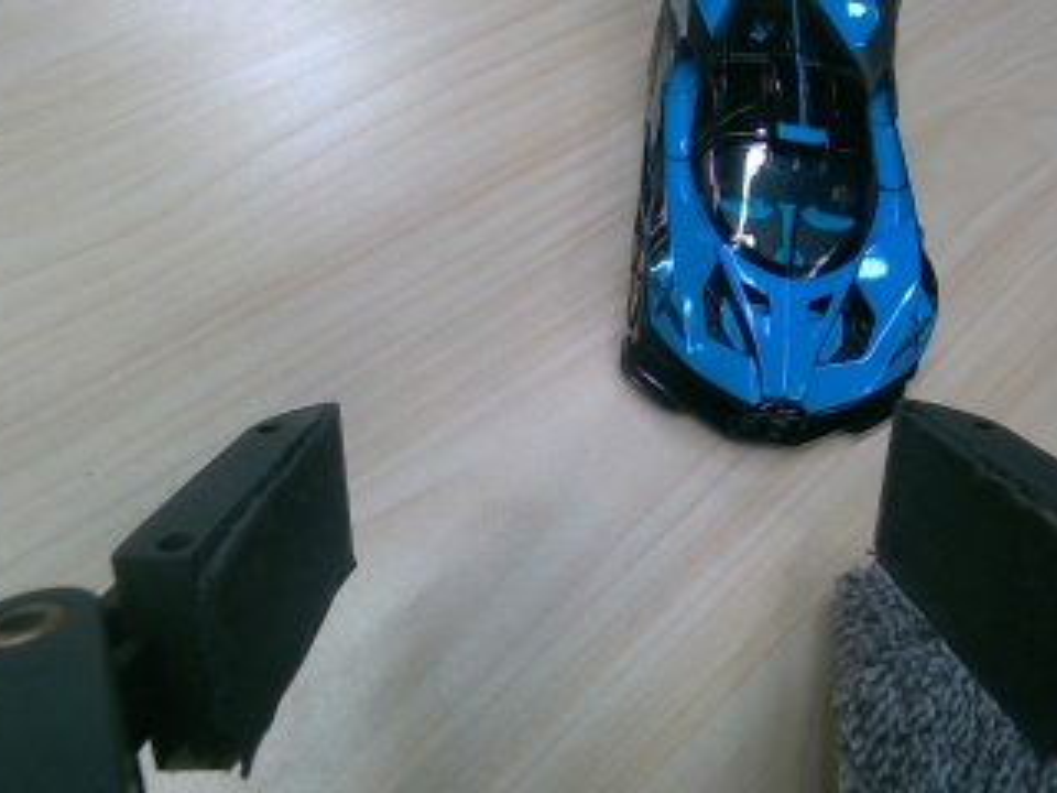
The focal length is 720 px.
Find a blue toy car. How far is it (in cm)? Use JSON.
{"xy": [784, 289], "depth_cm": 15.9}
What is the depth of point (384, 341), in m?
0.170
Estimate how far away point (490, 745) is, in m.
0.134
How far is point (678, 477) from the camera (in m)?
0.161
